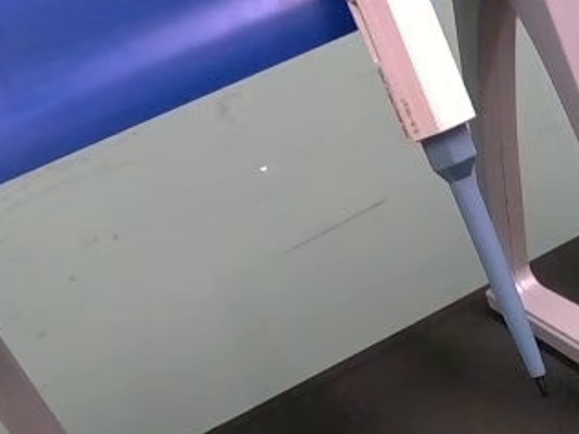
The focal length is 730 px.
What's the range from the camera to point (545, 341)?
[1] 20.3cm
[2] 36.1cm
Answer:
[2] 36.1cm
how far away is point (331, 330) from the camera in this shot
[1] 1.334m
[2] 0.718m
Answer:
[2] 0.718m
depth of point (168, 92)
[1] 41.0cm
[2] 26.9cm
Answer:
[2] 26.9cm
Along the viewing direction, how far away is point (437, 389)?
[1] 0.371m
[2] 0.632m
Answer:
[1] 0.371m
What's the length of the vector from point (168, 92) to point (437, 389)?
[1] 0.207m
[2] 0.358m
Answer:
[1] 0.207m
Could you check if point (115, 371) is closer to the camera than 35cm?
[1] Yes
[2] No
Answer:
[2] No
